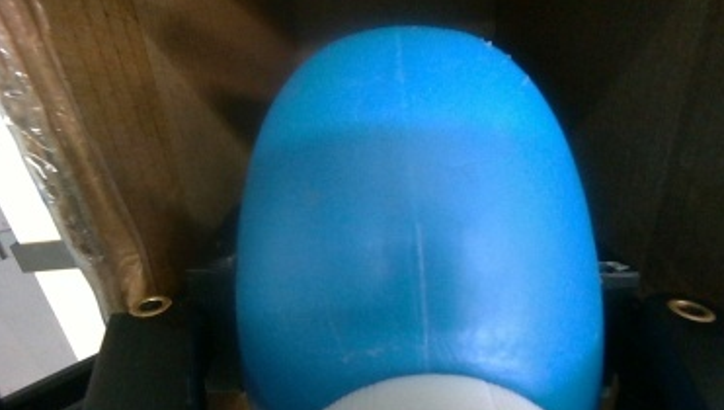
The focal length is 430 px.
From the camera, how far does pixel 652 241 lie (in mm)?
79

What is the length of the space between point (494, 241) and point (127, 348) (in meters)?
0.059

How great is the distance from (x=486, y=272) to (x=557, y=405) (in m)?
0.024

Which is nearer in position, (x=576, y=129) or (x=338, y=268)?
(x=338, y=268)

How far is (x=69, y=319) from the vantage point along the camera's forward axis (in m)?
0.299

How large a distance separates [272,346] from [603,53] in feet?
0.343

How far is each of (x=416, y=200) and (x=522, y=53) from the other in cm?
11.4

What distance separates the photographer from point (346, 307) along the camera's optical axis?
66mm

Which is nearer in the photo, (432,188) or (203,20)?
(432,188)

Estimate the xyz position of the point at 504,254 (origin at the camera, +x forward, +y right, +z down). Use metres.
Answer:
(0.066, 0.022, 0.008)

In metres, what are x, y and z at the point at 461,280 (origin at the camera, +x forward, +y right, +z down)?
(0.064, 0.015, 0.011)

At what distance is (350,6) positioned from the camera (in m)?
0.190

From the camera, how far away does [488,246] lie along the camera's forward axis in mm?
65

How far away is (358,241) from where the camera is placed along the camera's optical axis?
0.218 feet

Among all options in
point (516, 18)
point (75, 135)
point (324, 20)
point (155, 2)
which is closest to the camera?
point (75, 135)

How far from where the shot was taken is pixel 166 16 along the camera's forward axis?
7.8cm

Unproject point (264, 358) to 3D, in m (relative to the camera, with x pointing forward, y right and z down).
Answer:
(0.070, -0.016, 0.026)

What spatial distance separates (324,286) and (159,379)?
0.027m

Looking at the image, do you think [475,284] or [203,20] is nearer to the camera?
[475,284]

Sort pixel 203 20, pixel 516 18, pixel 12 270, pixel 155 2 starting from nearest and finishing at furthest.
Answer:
pixel 155 2
pixel 203 20
pixel 516 18
pixel 12 270

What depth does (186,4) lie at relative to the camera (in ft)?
0.286

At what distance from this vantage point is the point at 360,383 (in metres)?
0.064
